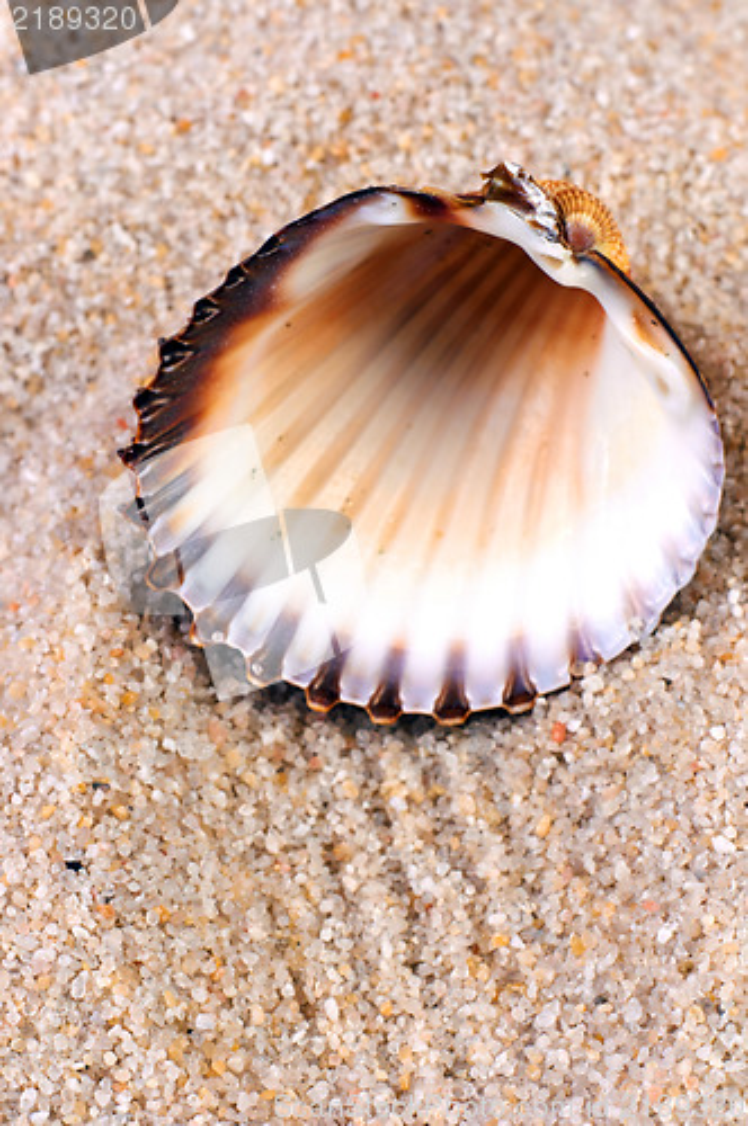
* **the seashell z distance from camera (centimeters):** 13.4
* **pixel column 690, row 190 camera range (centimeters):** 15.0
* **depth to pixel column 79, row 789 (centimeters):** 12.4
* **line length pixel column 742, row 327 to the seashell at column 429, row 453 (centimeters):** 2.8
